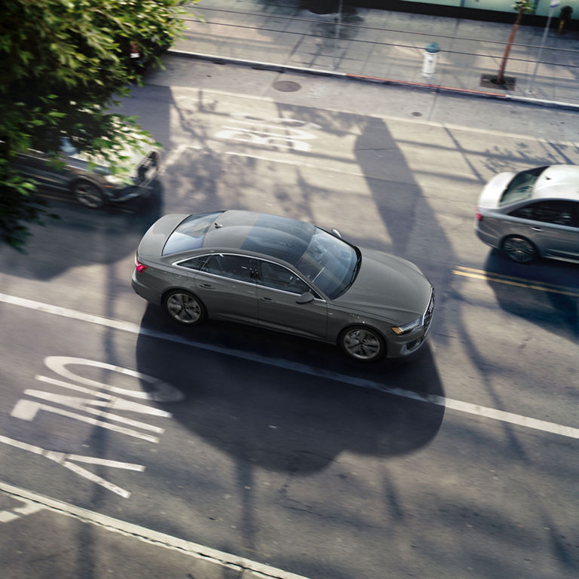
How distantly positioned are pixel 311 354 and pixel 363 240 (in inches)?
144

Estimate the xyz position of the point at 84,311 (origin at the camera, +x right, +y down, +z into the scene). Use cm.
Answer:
(-374, 40, 1098)

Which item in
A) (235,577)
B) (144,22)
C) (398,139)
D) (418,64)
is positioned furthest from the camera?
(418,64)

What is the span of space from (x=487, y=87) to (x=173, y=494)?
16.4m

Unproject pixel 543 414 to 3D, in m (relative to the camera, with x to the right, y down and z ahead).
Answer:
(3.90, 1.92, 9.27)

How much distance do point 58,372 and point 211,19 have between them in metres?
17.7

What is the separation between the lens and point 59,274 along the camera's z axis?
11.8 metres

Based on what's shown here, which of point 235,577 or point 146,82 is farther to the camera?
point 146,82

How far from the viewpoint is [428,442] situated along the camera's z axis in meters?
8.88

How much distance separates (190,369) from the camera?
9.93 meters

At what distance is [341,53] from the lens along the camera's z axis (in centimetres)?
2102

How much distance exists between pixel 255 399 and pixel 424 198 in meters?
7.24

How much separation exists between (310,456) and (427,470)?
1655 millimetres

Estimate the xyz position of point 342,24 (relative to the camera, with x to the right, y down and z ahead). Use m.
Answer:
(2.03, -10.11, 23.03)

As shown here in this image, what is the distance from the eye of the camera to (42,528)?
25.7 feet

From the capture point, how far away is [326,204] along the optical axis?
14.0 meters

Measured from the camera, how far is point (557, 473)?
27.8ft

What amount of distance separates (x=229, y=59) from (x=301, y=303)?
1372cm

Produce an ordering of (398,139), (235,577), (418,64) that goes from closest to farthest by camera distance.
(235,577), (398,139), (418,64)

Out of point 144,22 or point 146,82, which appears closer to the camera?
point 144,22

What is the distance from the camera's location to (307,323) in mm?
9812

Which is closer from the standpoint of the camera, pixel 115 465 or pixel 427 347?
pixel 115 465

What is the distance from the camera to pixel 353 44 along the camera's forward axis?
71.1 ft
